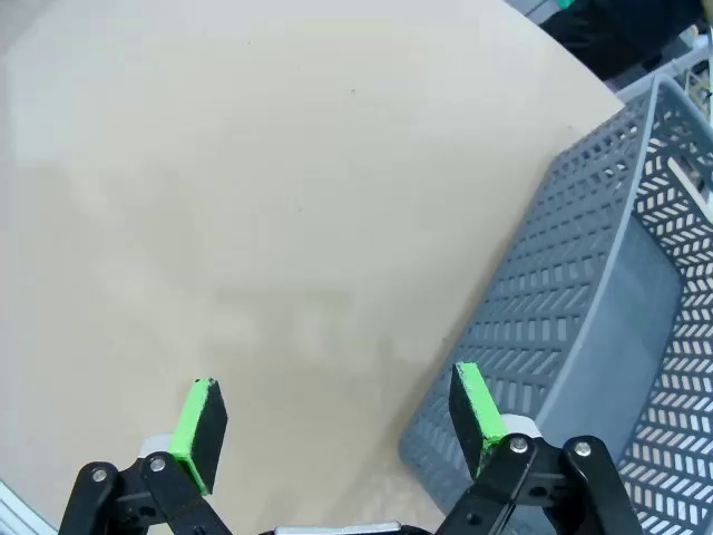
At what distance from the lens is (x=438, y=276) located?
0.268m

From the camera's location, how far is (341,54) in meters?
0.274

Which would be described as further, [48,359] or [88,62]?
[88,62]

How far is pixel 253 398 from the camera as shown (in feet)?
0.772

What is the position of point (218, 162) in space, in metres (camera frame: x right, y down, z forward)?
(-0.090, -0.076, 0.247)

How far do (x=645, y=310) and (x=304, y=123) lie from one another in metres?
0.332

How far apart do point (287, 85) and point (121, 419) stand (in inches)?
9.92

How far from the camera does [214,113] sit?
0.819ft

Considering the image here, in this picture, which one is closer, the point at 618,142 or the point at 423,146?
the point at 618,142

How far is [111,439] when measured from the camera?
213mm

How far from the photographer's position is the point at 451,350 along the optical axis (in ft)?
0.865

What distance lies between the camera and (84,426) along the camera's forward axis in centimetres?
20.9

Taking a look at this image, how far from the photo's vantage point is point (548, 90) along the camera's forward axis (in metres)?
0.313

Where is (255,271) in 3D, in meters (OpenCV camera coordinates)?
(-0.062, -0.004, 0.245)

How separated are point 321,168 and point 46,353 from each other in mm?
225

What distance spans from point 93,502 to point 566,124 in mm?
397

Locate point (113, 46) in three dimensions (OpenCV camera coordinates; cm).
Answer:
(-19.1, -18.1, 23.8)

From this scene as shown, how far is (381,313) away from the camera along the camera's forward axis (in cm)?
25.8

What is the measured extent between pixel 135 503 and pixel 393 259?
0.212m

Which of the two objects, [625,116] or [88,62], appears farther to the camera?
[88,62]

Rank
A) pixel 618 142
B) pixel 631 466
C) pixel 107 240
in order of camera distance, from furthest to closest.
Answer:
pixel 631 466 → pixel 107 240 → pixel 618 142

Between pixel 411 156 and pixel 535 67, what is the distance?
0.171 meters

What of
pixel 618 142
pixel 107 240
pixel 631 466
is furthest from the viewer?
pixel 631 466
